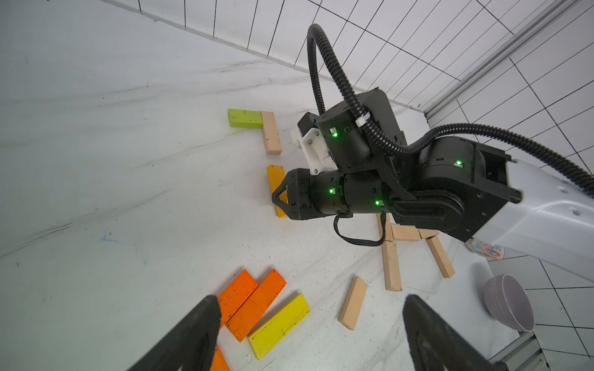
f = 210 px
hand move to the green block @ <245, 118> (cm; use signs: + is right and down and forward):
-11.7, -1.8, 34.4
tool-frame up/down offset to the yellow block @ <277, 323> (cm; positive means down):
20.2
left or right the loose wood block @ <353, 302>:
right
the orange blocks lateral displacement (cm; use signs: + is right):
-6.9
L/R of the yellow block @ <277, 323> w.r.t. gripper:
left
